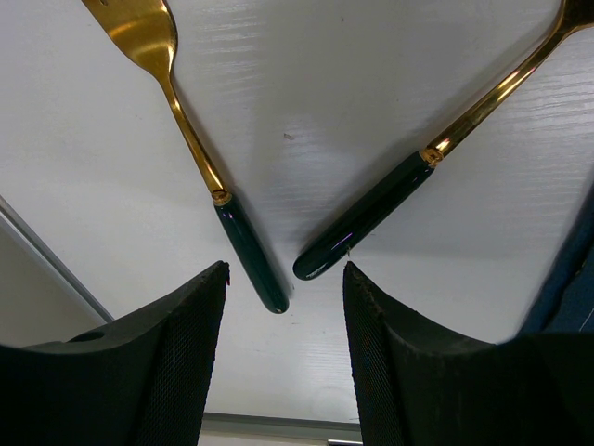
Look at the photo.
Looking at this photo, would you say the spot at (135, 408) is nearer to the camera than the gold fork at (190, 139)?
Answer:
Yes.
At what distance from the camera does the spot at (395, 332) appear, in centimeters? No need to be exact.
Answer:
I'd estimate 8 centimeters.
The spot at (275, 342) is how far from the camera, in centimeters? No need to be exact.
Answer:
Roughly 25 centimeters.
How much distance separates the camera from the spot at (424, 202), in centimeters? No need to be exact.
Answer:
Estimated at 15 centimeters.
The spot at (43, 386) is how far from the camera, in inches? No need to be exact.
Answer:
2 inches or so.
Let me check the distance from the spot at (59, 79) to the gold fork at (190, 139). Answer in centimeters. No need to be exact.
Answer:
Around 5 centimeters, point to point.
